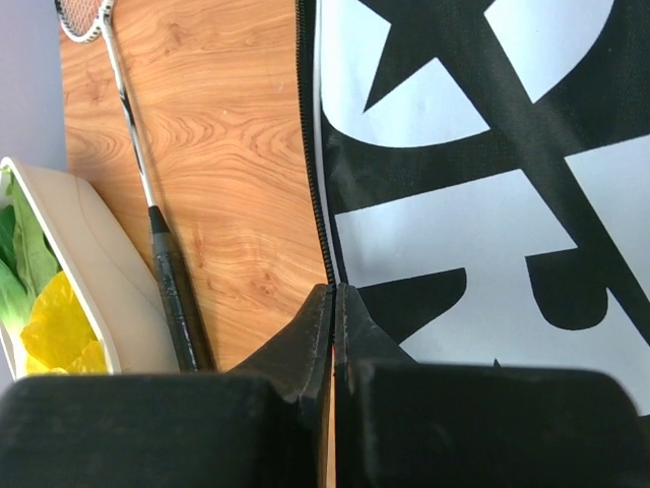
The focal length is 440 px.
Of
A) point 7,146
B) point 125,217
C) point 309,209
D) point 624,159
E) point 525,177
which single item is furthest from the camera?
point 7,146

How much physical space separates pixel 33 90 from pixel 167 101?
324 millimetres

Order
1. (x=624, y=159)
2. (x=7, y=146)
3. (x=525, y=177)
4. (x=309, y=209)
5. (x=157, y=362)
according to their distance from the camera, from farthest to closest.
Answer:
1. (x=7, y=146)
2. (x=157, y=362)
3. (x=309, y=209)
4. (x=525, y=177)
5. (x=624, y=159)

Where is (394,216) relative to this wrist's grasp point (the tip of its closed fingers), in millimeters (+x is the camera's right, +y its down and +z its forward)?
(37, -31, 63)

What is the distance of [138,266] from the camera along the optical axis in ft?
1.382

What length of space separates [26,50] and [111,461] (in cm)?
70.3

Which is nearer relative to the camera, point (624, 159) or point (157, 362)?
point (624, 159)

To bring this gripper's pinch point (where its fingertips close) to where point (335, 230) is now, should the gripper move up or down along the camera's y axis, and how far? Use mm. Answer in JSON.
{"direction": "up", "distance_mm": 24}

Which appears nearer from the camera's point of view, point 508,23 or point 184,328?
point 508,23

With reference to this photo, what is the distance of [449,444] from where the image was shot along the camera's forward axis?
0.100 feet

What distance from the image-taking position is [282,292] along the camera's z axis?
304mm

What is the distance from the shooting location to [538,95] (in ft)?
0.558

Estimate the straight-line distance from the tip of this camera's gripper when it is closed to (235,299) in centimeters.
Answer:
20.7

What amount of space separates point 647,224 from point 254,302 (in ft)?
0.811

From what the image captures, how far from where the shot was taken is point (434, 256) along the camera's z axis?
0.206m

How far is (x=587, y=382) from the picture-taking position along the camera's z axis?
0.109 feet

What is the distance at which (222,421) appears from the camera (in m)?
0.032

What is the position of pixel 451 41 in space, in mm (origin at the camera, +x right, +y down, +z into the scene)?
(55, -88, 186)

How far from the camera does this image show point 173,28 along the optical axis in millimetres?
364

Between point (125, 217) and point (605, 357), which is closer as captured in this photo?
point (605, 357)

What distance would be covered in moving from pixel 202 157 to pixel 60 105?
388mm

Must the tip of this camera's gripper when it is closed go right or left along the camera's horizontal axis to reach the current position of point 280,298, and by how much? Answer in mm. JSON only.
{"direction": "left", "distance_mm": 28}

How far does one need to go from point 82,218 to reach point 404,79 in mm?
368

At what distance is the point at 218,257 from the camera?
0.352 metres

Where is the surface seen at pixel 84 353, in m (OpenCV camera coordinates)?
(-0.172, 0.078, 0.315)

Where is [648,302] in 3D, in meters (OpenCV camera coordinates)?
(0.122, 0.022, 0.160)
